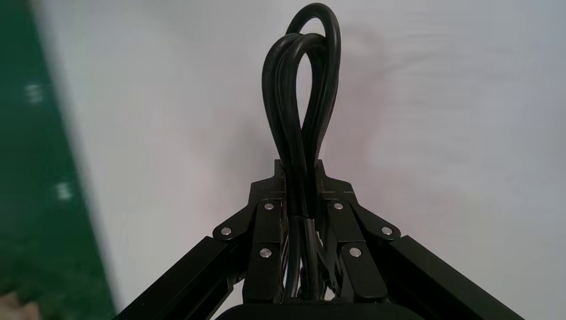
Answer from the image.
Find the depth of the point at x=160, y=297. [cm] roughly 7.9 centimetres
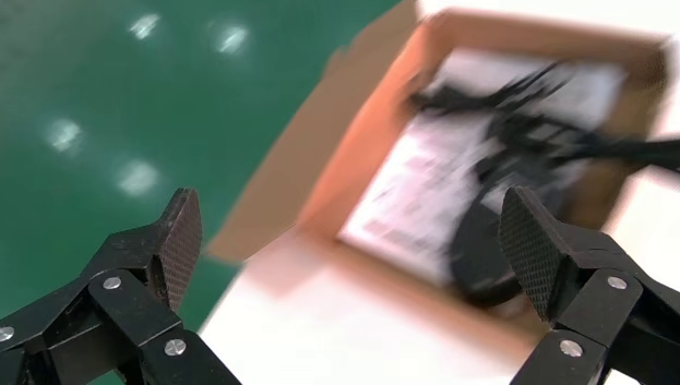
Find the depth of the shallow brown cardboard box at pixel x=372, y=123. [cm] roughly 40.4 centimetres
